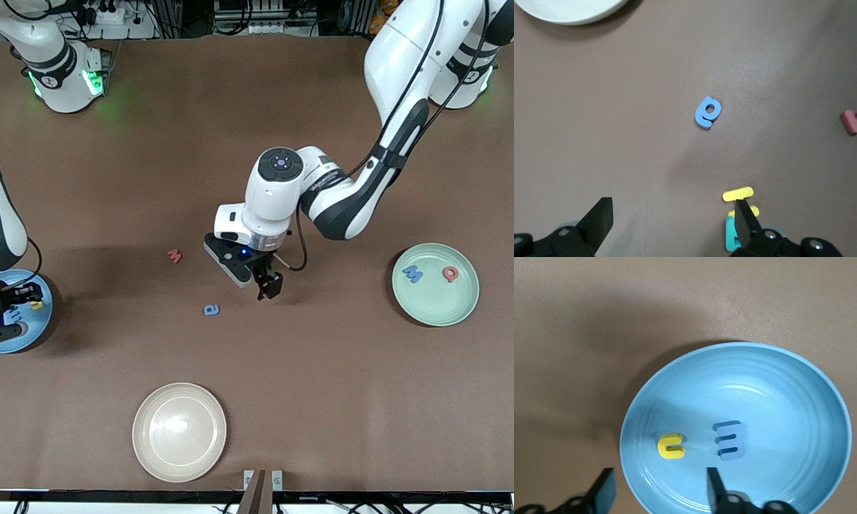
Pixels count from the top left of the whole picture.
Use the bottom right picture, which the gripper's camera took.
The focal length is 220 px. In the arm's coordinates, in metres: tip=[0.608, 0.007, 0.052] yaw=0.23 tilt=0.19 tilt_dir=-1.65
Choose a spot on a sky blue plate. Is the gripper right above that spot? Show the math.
Sky blue plate: pixel (811, 372)
Spot straight below the gripper: (666, 444)
Offset right in the picture ≈ 0.115 m
Offset up in the picture ≈ 0.071 m
Picture right, in the arm's axes = (cos(yaw), sin(yaw)) = (cos(0.23), sin(0.23)) = (0.974, 0.228)
Picture up, in the arm's axes = (-sin(yaw), cos(yaw)) = (-0.228, 0.974)
Move = offset right × picture right + offset up × picture up = 0.115 × (0.974, 0.228) + 0.071 × (-0.228, 0.974) = (0.096, 0.095) m
Goal = tip + move = (0.608, 0.007) + (0.096, 0.095) = (0.704, 0.102) m
Distance to move = √(0.096² + 0.095²) = 0.135 m
Lined up (within 0.02 m)? 0.135 ≥ 0.02, so no
